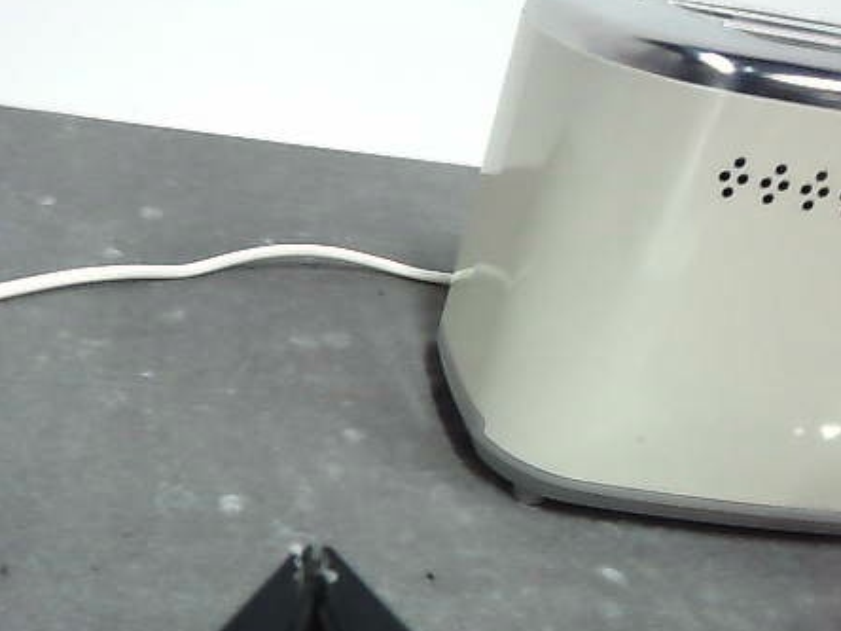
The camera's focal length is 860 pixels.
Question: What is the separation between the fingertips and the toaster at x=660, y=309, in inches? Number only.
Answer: 8.2

